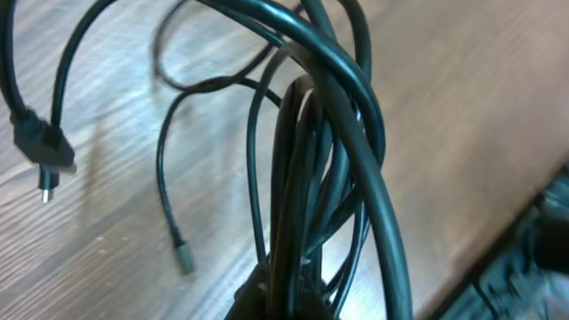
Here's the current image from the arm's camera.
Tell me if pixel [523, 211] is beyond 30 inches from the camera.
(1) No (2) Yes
(1)
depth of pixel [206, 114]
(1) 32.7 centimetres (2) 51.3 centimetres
(1)
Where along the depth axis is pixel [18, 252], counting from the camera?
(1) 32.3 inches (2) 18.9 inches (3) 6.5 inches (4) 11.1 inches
(4)
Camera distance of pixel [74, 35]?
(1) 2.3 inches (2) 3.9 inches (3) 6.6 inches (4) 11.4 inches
(4)
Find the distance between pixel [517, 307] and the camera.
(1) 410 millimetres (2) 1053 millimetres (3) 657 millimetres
(1)
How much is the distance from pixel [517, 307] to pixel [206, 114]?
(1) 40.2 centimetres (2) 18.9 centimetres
(1)
